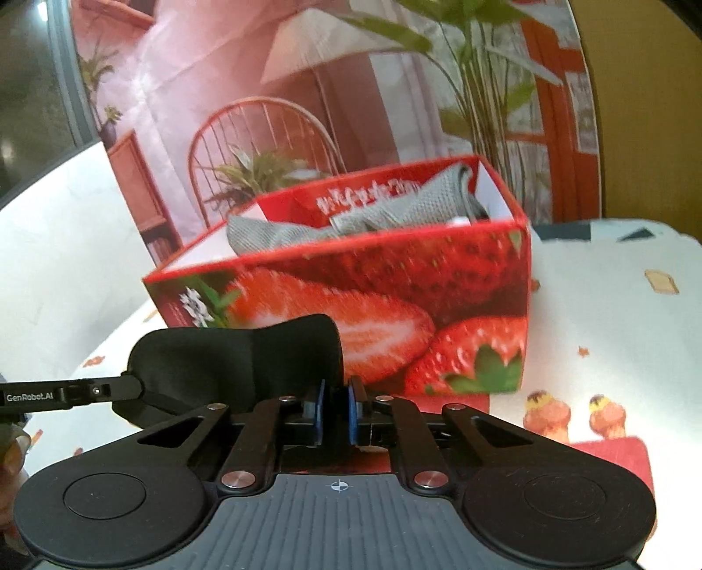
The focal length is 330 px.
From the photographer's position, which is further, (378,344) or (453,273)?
(378,344)

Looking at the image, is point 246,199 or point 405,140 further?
point 246,199

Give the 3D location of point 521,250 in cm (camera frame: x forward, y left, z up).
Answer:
(15.4, -9.8, 3.0)

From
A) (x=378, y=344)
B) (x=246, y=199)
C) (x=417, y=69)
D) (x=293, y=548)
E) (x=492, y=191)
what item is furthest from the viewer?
(x=246, y=199)

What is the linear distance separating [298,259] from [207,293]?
9.1cm

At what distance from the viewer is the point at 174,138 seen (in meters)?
0.692

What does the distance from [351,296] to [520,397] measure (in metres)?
0.147

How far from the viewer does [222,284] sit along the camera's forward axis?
9.18 inches

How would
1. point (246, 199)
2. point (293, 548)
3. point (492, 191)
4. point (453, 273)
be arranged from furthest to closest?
point (246, 199) > point (492, 191) > point (453, 273) > point (293, 548)

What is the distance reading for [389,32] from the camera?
1.381 ft

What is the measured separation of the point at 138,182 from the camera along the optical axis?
821 mm

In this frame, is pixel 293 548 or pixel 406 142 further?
pixel 406 142

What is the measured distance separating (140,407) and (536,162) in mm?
657

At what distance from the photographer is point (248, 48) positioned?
0.503 metres

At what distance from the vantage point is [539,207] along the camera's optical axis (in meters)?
0.515

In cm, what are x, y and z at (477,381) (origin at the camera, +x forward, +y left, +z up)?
(21.6, -10.0, -5.3)

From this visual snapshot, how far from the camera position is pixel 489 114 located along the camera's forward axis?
0.457m

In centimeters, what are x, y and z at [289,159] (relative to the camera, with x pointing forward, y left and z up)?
(64.2, 10.1, 31.4)

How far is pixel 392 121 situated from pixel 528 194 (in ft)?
0.944

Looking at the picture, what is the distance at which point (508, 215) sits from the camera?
0.183 meters

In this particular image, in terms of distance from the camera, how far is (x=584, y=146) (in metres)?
0.411

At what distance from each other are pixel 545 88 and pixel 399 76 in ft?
0.865

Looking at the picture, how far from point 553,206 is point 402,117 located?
0.329m
